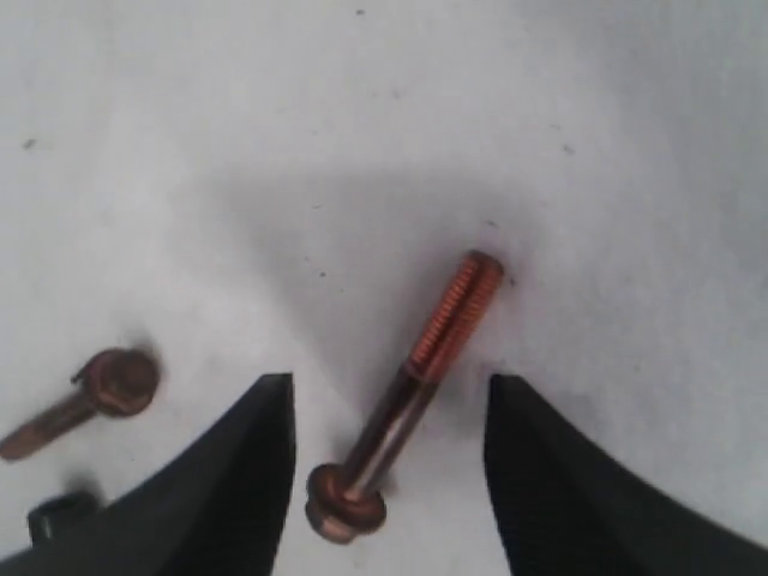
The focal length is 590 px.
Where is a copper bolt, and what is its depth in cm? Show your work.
Position in the image: (345, 507)
Edges: (327, 537), (464, 257)
Span in the image = √((464 - 327)² + (537 - 257)²) = 312 px
Actual span ≈ 6.6 cm
Distance = focal length × actual span / span in the image = 590 × 6.6 / 312 = 12.5 cm
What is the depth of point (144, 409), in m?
0.151
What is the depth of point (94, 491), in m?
0.174
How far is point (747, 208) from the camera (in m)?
0.099
